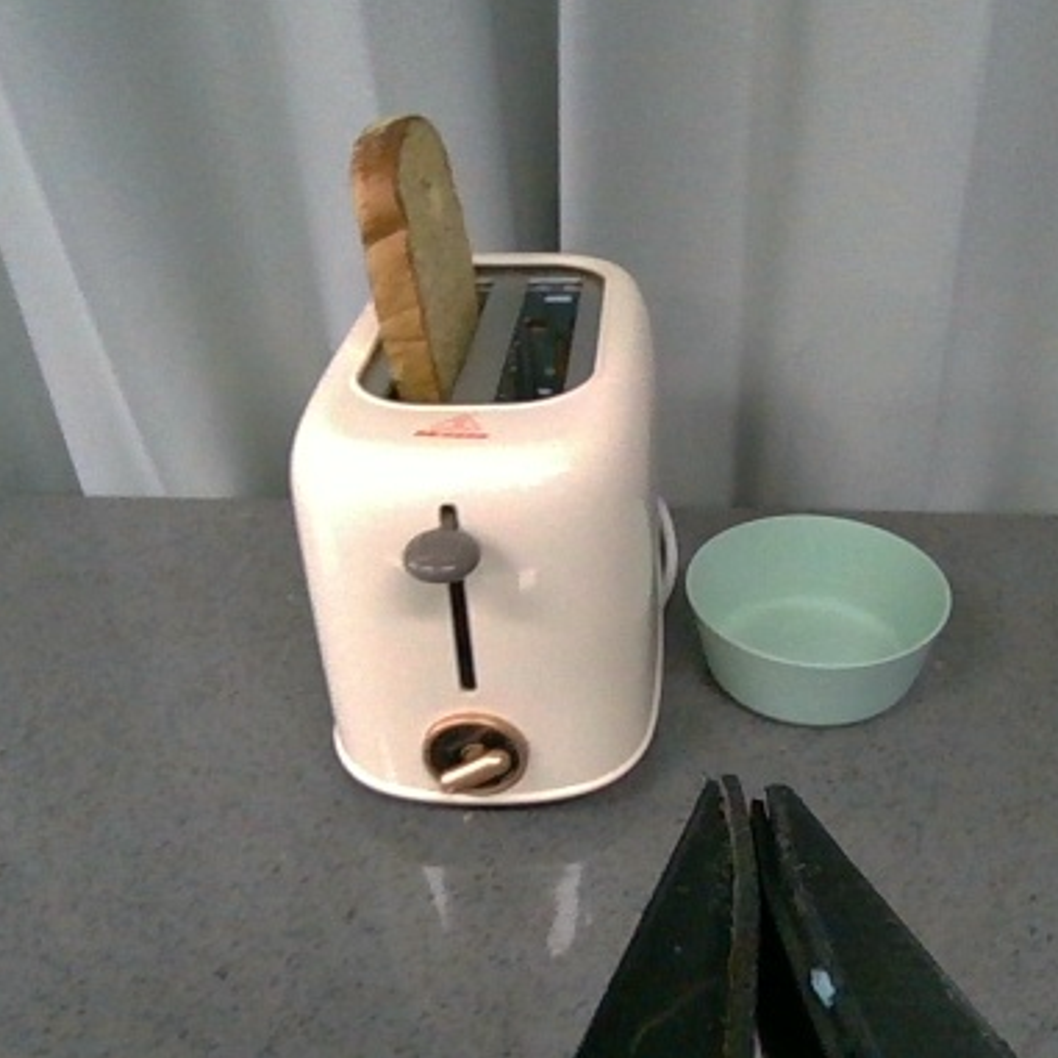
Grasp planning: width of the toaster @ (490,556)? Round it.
13 centimetres
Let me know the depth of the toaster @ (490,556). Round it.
37 centimetres
